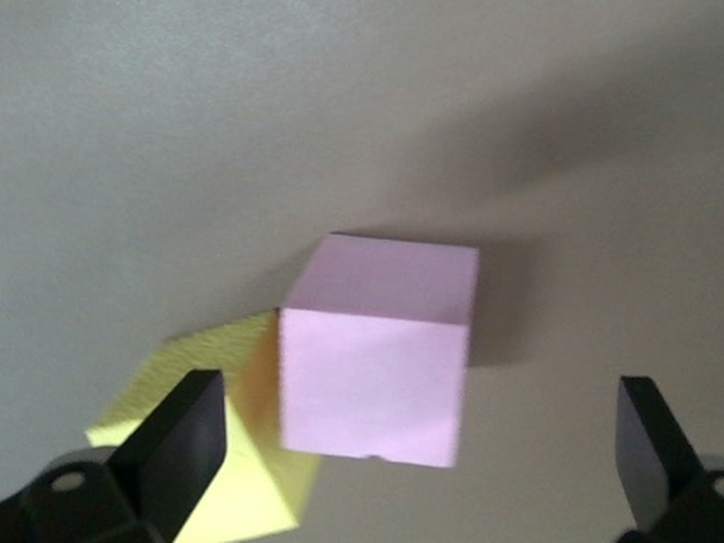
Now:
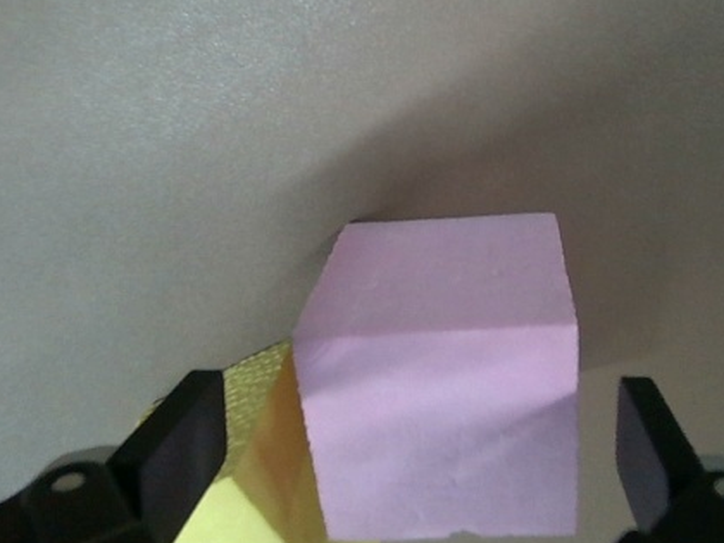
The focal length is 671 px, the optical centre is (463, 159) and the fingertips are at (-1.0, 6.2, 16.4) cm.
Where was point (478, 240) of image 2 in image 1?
[419, 260]
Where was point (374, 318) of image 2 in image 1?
[340, 303]
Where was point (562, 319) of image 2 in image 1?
[461, 322]
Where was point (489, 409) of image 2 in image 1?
[405, 375]
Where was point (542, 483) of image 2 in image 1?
[433, 430]
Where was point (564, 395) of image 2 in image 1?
[454, 372]
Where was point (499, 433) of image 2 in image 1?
[408, 392]
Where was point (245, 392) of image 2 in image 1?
[238, 342]
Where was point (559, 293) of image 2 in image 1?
[464, 304]
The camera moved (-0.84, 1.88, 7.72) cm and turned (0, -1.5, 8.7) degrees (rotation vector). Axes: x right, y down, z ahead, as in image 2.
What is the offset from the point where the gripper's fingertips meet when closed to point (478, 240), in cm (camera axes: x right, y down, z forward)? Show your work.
In image 1: (419, 260)
Lens distortion: small
Corrected for the turn = (419, 260) rotated by (0, 1.5, -8.7) degrees = (452, 264)
Disparity in x = 452 − 478 = -26 px
Pixels from centre = 452 − 463 = -11 px
Depth = (focal length × move right − pixels from centre × move ahead) ÷ disparity = (671 × (-0.84) − (-11) × 7.72) ÷ (-26) = (-563.64 − (-84.92)) ÷ (-26) = -478.72 ÷ (-26) = 18.4 cm
Right of the camera = (x − centre x) × depth ÷ focal length = (478 − 463) × 18.4 ÷ 671 = 0.4 cm
Down from the camera = (y − centre y) × depth ÷ focal length = (240 − 159) × 18.4 ÷ 671 = 2.2 cm
From the fingertips = (right, down, depth) − fingertips = (0.4, 2.2, 18.4) − (-1.0, 6.2, 16.4) = (1.4, -4.0, 2.0) cm
Between the fingers? no
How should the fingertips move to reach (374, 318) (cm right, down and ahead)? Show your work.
In image 1: (340, 303)
Lens distortion: small
Corrected for the turn = (340, 303) rotated by (0, 1.5, -8.7) degrees = (381, 318)
Disparity in x = 381 − 374 = 7 px, too small to triangulate
Estimated depth ≈ 15.1 cm
Right of the camera = (x − centre x) × depth ÷ focal length = (374 − 463) × 15.1 ÷ 671 = -2.0 cm
Down from the camera = (y − centre y) × depth ÷ focal length = (318 − 159) × 15.1 ÷ 671 = 3.6 cm
From the fingertips = (right, down, depth) − fingertips = (-2.0, 3.6, 15.1) − (-1.0, 6.2, 16.4) = (-1.0, -2.6, -1.3) cm
Between the fingers? no
